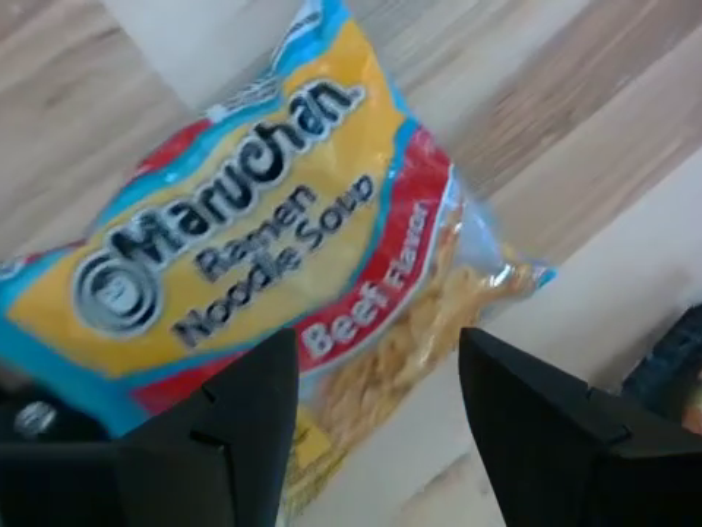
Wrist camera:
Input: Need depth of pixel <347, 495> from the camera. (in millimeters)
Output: 188mm, roughly.
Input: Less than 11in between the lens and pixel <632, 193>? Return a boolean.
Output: true
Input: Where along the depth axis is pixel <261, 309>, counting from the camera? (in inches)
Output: Somewhere near 4.7in.
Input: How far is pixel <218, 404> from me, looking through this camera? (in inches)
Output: The camera is 2.7in from pixel <218, 404>.
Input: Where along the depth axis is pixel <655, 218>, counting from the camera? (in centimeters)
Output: Estimated at 20.3cm.
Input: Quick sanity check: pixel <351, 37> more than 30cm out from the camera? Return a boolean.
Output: false
